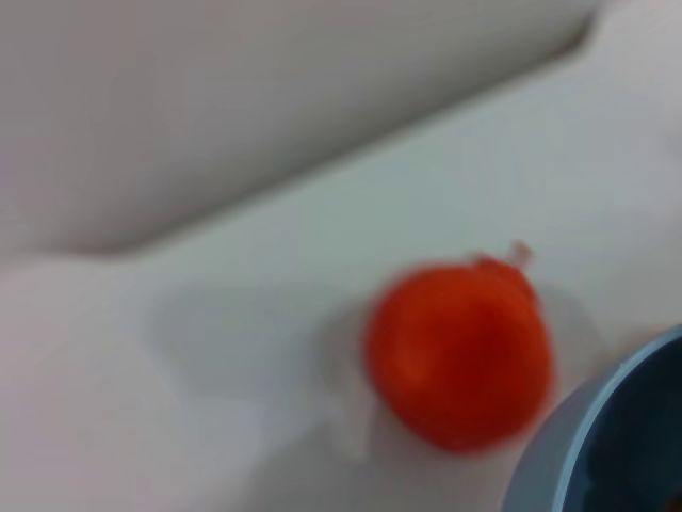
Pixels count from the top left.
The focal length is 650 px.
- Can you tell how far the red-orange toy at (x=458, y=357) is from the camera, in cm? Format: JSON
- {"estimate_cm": 27.3}
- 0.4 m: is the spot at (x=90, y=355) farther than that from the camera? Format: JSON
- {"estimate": false}
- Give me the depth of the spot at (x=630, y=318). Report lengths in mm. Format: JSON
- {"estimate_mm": 337}
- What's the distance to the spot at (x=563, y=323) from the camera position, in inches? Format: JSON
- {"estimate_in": 13.1}
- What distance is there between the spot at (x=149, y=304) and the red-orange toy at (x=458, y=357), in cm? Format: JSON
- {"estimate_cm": 15.6}
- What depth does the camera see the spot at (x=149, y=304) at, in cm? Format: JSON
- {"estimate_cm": 32.7}
